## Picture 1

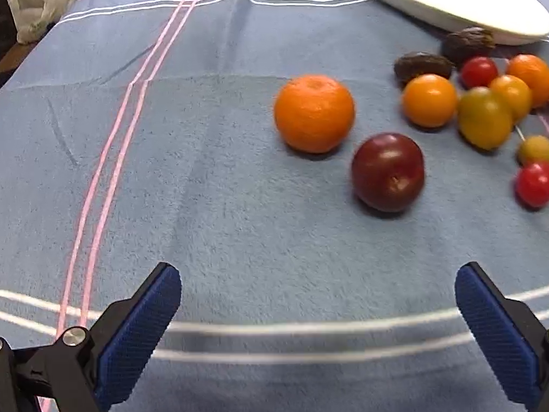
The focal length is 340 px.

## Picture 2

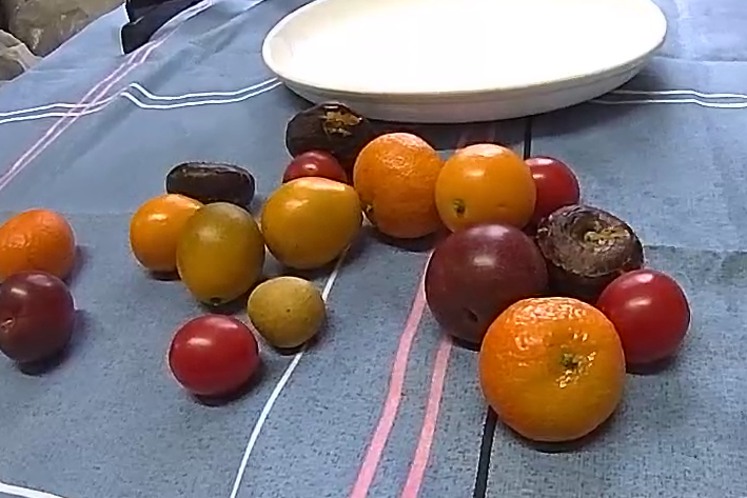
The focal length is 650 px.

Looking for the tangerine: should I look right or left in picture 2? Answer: right
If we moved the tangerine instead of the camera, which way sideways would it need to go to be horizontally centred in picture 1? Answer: left
